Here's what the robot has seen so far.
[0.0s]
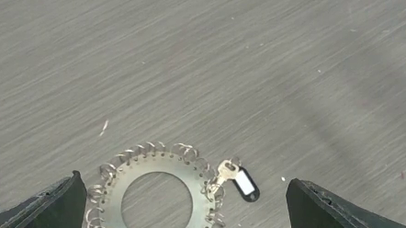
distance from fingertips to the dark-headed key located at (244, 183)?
30.1 centimeters

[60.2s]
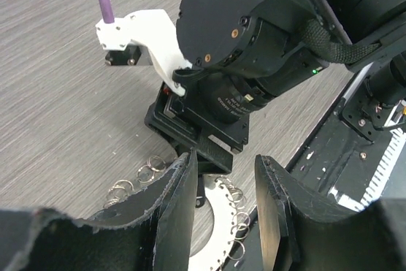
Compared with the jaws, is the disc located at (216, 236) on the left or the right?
left

